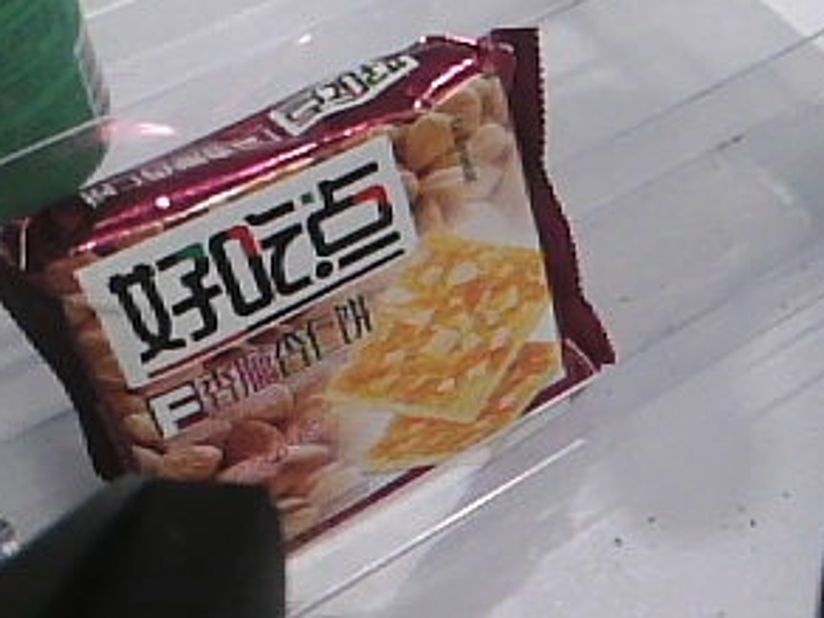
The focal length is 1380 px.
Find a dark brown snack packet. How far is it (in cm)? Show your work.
Position in the image: (317, 300)
Endpoints: (81, 413), (557, 200)
Size in the image = √((557 - 81)² + (413 - 200)²) = 521 px
Physical size ≈ 13.6 cm
Distance = focal length · physical size / size in the image = 1380 · 13.6 / 521 = 36.0 cm
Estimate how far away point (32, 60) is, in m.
0.322
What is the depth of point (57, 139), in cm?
32.9
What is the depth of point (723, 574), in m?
0.401
